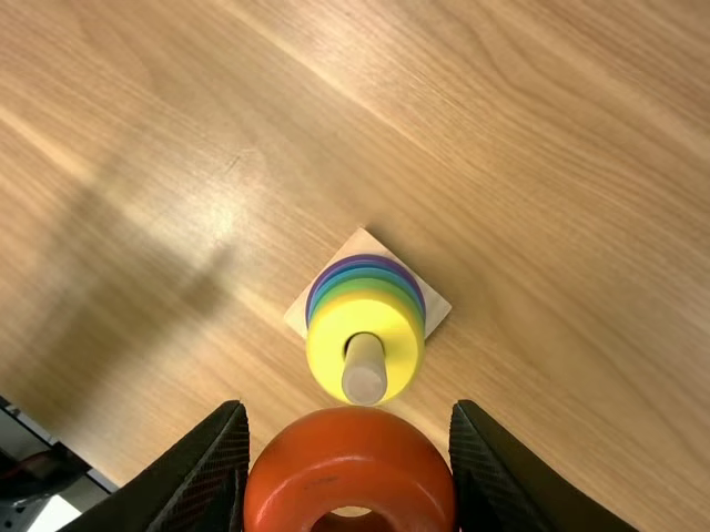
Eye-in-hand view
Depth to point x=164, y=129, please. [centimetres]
Estimated at 31.5 cm.
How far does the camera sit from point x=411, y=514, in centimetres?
Close to 7.5 cm.
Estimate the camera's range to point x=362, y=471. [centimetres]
I'd say 7.4 cm.
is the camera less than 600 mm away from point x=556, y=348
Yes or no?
Yes
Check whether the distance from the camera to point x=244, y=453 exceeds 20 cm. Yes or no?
No
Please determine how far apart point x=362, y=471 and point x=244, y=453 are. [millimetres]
Around 31 mm.
